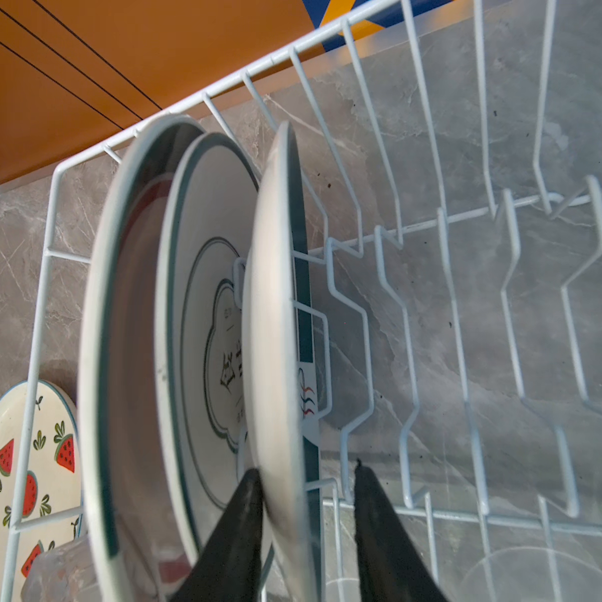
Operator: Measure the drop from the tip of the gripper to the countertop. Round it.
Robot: ~13 cm
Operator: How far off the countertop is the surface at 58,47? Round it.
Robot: ~9 cm
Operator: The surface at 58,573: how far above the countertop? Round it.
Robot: ~11 cm
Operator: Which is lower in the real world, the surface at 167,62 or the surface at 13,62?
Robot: the surface at 167,62
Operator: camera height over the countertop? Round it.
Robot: ~23 cm
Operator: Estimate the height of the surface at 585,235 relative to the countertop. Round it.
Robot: ~0 cm
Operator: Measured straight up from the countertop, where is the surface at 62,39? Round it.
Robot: ~9 cm
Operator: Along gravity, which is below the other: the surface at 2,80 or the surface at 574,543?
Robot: the surface at 574,543
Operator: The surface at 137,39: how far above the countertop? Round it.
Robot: ~6 cm
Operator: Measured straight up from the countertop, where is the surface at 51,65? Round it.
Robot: ~8 cm
